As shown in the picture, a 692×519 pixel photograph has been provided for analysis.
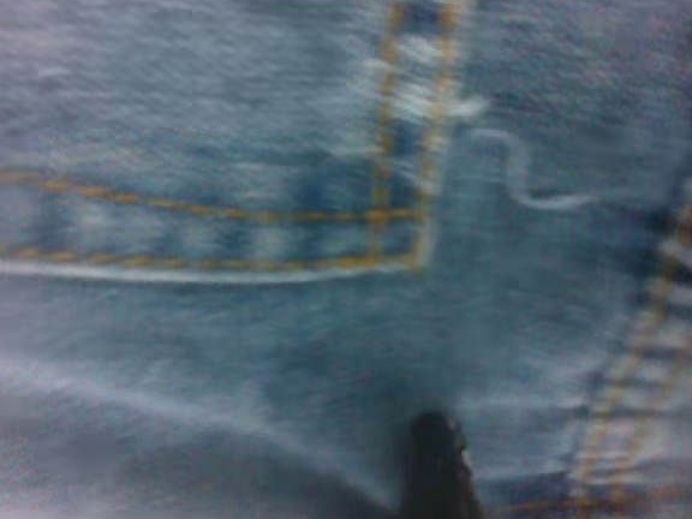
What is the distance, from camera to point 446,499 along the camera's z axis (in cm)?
9.5

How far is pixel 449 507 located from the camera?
93mm

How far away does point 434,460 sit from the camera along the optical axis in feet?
0.344

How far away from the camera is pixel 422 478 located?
10.0 centimetres
